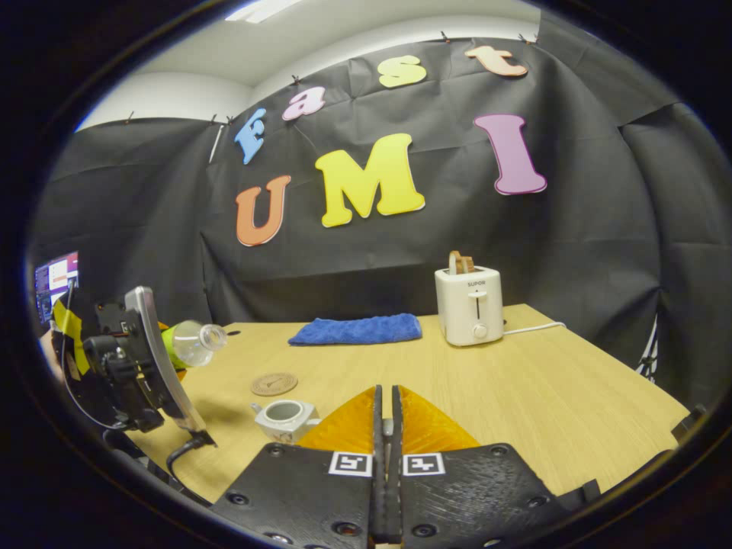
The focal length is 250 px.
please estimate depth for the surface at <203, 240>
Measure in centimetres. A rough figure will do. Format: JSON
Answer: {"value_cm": 108}
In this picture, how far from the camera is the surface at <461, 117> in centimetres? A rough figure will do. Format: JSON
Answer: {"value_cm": 59}
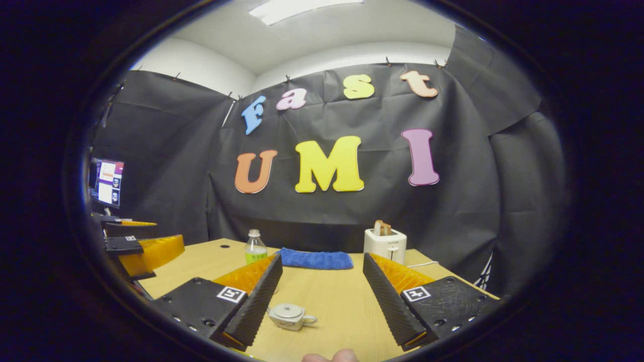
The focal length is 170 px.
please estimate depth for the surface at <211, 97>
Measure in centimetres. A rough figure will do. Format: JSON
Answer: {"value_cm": 103}
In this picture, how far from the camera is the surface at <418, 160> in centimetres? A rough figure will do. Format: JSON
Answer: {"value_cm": 63}
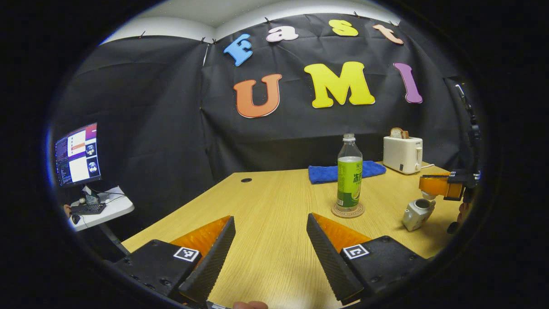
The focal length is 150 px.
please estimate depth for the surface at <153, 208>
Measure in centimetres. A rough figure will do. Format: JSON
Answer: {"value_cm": 54}
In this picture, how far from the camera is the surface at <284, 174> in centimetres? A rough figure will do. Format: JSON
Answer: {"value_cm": 70}
